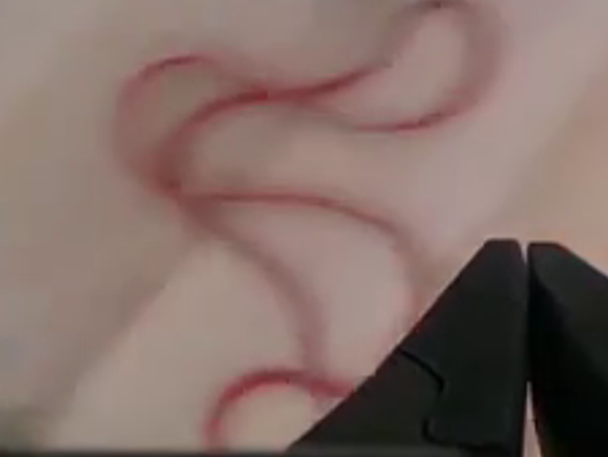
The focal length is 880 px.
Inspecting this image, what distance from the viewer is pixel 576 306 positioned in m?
0.08

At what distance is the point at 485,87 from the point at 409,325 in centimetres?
5.4

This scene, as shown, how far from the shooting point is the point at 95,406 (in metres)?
0.18

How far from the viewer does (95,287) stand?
0.18 metres

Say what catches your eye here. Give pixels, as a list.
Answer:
- red rubber band (268, 93)

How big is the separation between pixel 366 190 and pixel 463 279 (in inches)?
3.68

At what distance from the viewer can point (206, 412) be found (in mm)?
187

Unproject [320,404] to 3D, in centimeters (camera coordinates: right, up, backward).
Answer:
(0.4, -3.7, -19.2)

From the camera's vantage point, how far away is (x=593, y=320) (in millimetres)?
79

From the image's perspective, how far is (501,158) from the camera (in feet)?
0.62

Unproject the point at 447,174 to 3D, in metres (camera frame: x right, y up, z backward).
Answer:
(0.031, 0.012, -0.187)

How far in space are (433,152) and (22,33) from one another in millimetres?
83

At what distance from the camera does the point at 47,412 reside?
18.1cm

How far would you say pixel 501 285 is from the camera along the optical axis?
90mm
